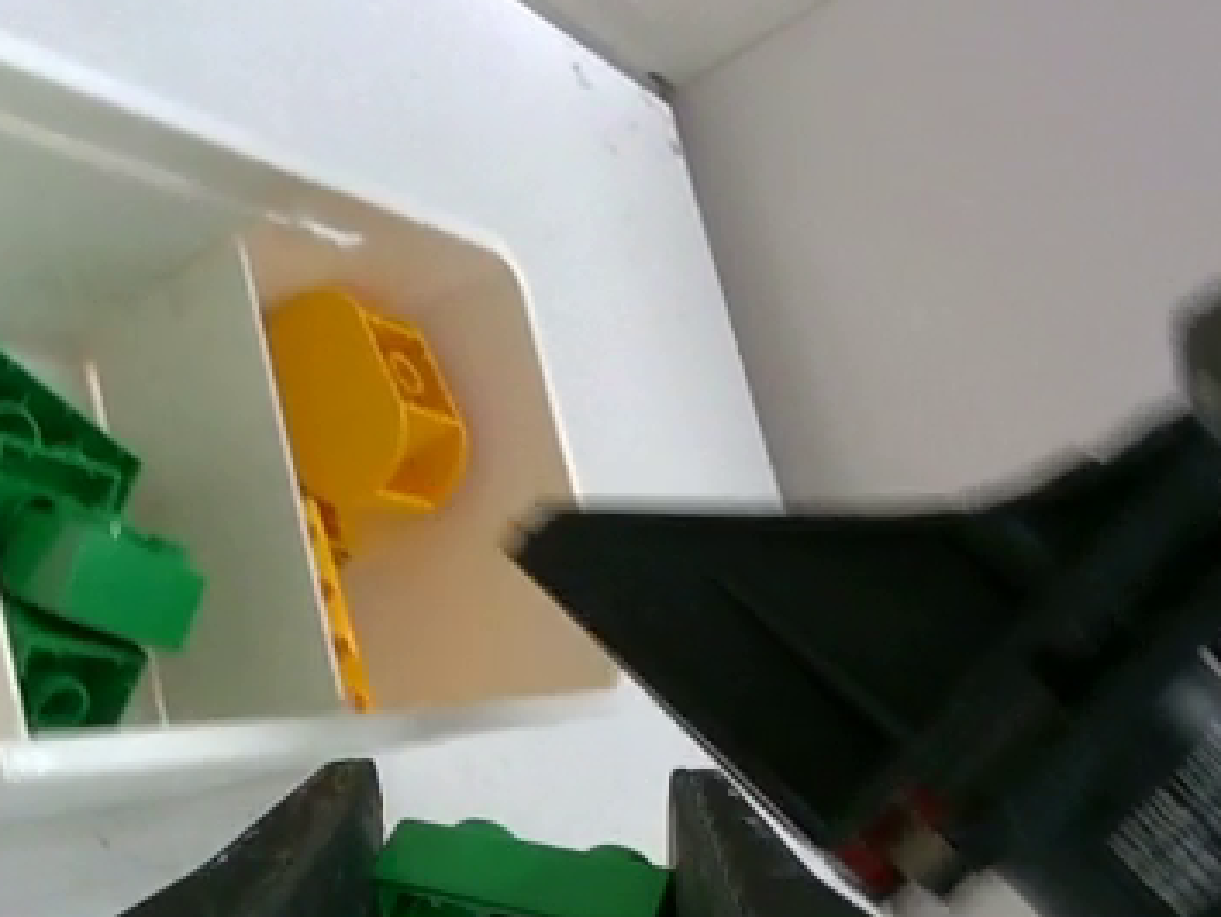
Input: From this photo, how wide is the green lego at pixel (118, 580), in millimeters? Format: JSON
Output: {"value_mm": 23}
Input: Give me the depth of the green lego at pixel (118, 580). I need it in millimeters. Format: JSON
Output: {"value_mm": 279}
Input: What's the camera's distance to the green brick at pixel (74, 673), in millimeters? Format: JSON
Output: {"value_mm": 289}
Input: What's the span of the green lego at pixel (118, 580) along its longest direction, in millimeters? Format: JSON
Output: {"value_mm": 43}
